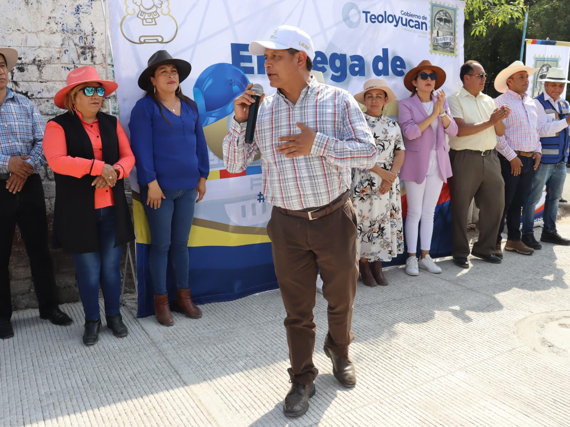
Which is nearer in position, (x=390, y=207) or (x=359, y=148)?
(x=359, y=148)

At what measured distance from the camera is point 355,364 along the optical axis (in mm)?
3086

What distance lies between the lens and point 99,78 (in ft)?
11.9

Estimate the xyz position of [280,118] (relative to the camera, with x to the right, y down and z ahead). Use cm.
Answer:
(-2, -49, 251)

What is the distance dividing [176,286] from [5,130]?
169 centimetres

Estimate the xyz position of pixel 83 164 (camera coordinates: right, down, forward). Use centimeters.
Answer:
(-132, -32, 320)

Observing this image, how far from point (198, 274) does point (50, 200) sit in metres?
1.35

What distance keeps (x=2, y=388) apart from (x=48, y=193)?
1.67 metres

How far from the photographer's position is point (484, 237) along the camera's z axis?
522cm

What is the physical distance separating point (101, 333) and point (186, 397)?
1147 mm

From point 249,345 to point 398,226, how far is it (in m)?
1.99

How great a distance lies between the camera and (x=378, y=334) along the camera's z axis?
137 inches

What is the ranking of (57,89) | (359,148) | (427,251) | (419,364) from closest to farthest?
(359,148) → (419,364) → (57,89) → (427,251)

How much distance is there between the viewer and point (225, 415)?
2.57 m

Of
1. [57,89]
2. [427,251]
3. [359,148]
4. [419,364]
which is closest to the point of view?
[359,148]

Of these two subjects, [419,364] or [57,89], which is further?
[57,89]

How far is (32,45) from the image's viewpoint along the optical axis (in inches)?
150

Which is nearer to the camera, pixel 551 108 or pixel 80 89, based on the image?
pixel 80 89

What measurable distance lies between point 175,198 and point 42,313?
4.55ft

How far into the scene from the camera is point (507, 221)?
5.57 meters

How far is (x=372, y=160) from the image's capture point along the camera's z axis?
2.39m

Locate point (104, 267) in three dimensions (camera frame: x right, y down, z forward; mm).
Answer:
(-1290, 385, 3490)

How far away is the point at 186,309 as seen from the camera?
3846mm
